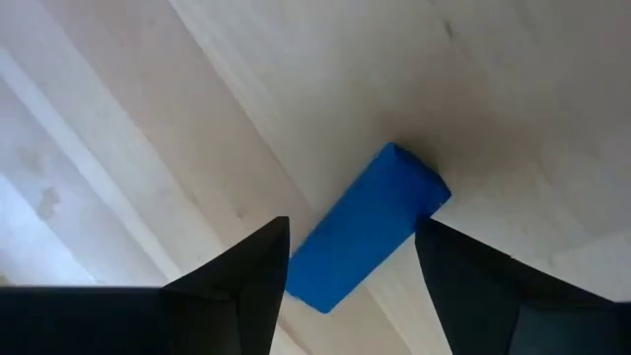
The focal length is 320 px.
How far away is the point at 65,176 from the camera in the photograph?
6.22 inches

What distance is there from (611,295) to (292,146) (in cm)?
12.6

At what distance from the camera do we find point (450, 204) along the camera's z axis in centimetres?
11.5

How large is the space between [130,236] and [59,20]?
10.0cm

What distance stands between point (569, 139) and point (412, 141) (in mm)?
47

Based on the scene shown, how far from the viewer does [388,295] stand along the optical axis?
0.441 ft

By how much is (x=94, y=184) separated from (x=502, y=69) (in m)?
0.18

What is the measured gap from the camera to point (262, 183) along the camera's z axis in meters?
0.13

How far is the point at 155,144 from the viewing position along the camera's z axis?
0.14 meters

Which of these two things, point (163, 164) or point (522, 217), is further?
point (163, 164)

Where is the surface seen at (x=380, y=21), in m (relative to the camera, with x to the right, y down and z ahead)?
(0.020, -0.051, 0.101)

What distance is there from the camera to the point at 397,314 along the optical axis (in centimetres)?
13.6

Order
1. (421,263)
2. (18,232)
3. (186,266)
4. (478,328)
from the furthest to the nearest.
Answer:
(18,232) → (186,266) → (421,263) → (478,328)

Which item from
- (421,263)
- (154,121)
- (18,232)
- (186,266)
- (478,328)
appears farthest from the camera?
(18,232)

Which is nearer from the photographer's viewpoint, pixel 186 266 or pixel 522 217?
pixel 522 217

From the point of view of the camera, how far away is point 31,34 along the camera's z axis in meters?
0.14

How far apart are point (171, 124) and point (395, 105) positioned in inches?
3.59

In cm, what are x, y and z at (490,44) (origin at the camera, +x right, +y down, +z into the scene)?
(5.2, -4.1, 9.6)

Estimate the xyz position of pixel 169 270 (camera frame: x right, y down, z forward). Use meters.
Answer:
(-0.076, 0.046, 0.162)

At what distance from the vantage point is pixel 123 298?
0.117ft

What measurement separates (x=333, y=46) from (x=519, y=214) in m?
0.09

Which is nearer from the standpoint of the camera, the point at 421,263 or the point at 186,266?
the point at 421,263

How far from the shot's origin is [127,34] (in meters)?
0.12
